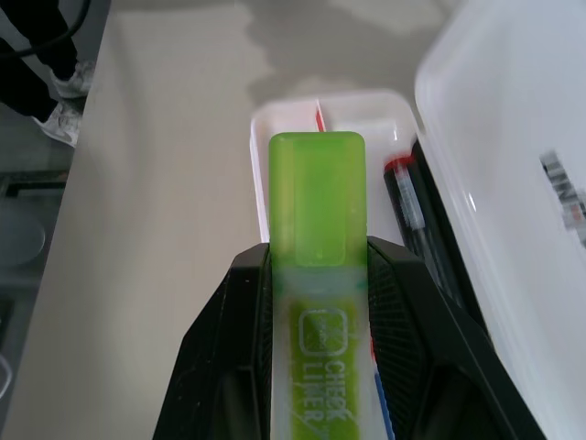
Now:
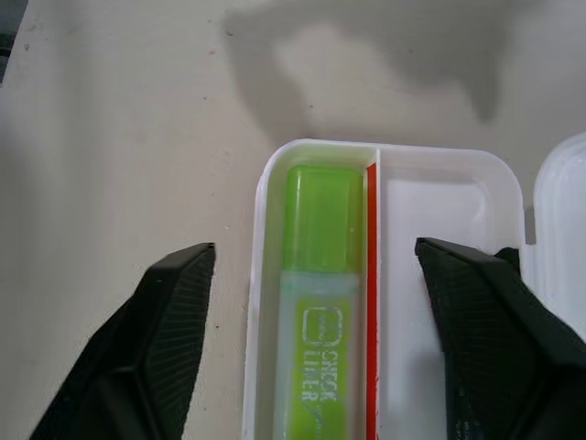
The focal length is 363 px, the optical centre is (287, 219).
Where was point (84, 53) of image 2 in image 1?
[123, 100]
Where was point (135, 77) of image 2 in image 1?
[156, 108]
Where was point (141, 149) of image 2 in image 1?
[166, 147]
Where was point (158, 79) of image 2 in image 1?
[171, 107]
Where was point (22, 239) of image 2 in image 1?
[93, 211]
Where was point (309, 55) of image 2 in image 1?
[265, 79]
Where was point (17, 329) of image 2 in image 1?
[94, 269]
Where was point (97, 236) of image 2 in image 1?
[143, 201]
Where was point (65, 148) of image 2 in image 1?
[116, 153]
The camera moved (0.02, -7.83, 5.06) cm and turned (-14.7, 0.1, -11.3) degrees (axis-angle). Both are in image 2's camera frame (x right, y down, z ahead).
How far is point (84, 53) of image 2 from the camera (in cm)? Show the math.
In image 1: (123, 100)
Lens distortion: small
With the camera's turn undone = (123, 100) rotated by (14.7, -0.1, 11.3) degrees = (139, -52)
Disparity in y = -52 - 53 = -105 px
Pixels from centre = -52 - 219 = -271 px
Depth = (focal length * move down - pixels from centre * move ahead) / disparity = (363 * (-7.83) - (-271) * 5.06) / (-105) = (-2842.29 - (-1371.26)) / (-105) = -1471.03 / (-105) = 14.0 cm
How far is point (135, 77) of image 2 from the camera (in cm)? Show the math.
In image 1: (156, 108)
Lens distortion: small
With the camera's turn undone = (156, 108) rotated by (14.7, -0.1, 11.3) degrees = (175, -33)
Disparity in y = -33 - 77 = -110 px
Pixels from centre = -33 - 219 = -252 px
Depth = (focal length * move down - pixels from centre * move ahead) / disparity = (363 * (-7.83) - (-252) * 5.06) / (-110) = (-2842.29 - (-1275.12)) / (-110) = -1567.17 / (-110) = 14.2 cm
